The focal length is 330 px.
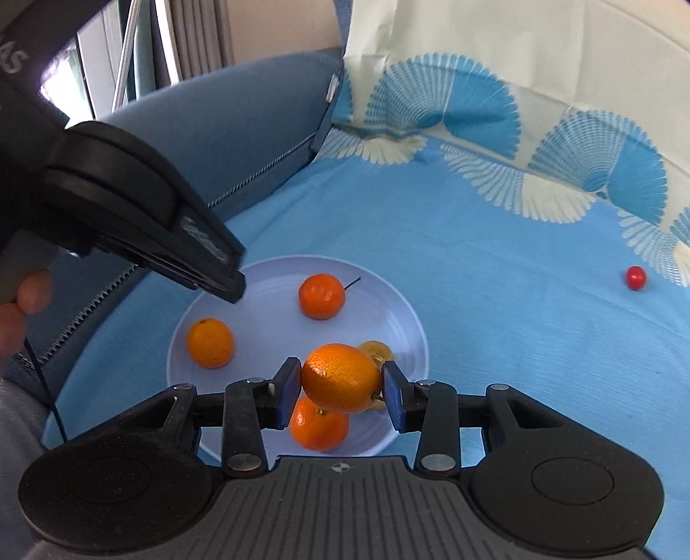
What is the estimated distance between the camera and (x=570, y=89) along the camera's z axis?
0.340 metres

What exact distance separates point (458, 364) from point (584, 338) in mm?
142

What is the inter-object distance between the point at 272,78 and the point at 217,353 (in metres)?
0.390

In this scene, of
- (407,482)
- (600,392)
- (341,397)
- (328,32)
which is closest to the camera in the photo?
(407,482)

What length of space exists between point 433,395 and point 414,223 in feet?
0.982

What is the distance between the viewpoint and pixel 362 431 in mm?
194

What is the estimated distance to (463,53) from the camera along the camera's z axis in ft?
1.276

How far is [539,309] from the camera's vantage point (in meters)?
0.279

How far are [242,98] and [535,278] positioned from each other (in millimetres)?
403

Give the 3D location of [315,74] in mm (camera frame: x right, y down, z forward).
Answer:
(-47, -336, 461)

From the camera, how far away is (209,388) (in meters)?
0.218

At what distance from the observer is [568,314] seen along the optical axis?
0.894 feet

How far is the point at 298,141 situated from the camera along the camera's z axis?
18.19 inches

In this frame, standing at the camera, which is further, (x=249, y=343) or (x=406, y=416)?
(x=249, y=343)

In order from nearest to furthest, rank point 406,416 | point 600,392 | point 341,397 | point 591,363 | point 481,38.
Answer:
point 406,416 → point 341,397 → point 600,392 → point 591,363 → point 481,38

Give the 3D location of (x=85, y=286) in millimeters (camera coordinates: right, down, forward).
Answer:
(-227, 4, 223)

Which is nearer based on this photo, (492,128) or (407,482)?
(407,482)

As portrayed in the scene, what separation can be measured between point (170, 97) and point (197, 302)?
25.6 cm

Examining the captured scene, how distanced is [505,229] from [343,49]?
1.456ft

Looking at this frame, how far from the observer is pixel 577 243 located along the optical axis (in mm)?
345

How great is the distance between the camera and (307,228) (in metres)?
0.355

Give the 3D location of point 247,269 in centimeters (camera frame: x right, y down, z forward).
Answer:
(-8.5, -1.0, 27.9)

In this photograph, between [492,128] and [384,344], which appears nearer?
[384,344]
